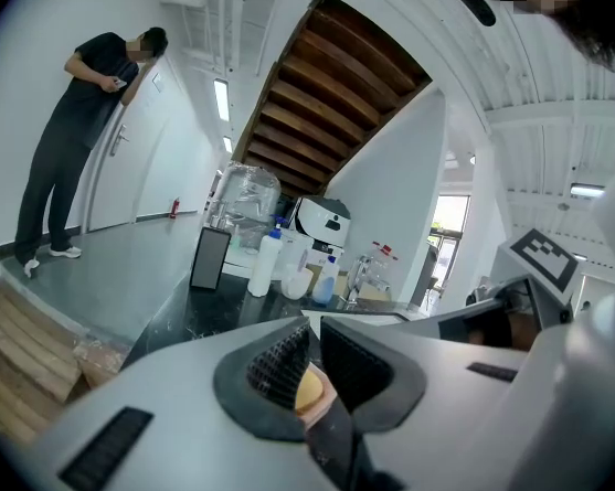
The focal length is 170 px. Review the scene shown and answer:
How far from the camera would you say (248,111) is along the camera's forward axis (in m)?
2.491

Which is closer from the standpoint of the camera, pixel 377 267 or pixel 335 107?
pixel 377 267

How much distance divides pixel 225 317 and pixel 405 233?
1.253 metres

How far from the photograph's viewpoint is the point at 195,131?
242.6 cm

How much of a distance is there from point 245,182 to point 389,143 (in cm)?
148.2

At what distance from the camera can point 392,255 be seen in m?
1.188

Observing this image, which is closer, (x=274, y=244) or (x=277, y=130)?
(x=274, y=244)

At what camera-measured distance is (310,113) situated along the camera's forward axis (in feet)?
4.778

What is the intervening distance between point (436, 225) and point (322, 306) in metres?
5.666

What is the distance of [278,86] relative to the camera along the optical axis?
3.985ft

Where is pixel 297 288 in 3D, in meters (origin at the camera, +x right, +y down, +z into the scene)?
(-0.026, 0.111, 0.423)

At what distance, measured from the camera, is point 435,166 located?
0.992m

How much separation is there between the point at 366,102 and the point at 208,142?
3.607m

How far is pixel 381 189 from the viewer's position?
1.441 m

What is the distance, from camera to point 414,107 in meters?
1.213

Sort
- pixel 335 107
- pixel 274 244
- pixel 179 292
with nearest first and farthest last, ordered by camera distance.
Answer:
pixel 179 292, pixel 274 244, pixel 335 107

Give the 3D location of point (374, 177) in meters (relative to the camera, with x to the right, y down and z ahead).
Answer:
(0.693, -0.706, 1.560)

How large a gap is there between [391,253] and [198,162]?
425.2 cm

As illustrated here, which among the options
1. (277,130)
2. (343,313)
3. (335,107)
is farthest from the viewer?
(277,130)

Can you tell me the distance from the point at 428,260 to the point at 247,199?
6.109 feet

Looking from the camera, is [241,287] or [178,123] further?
[178,123]

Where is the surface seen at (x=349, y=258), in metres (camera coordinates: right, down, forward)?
(0.408, 0.131, 1.590)

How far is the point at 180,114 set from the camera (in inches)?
66.89
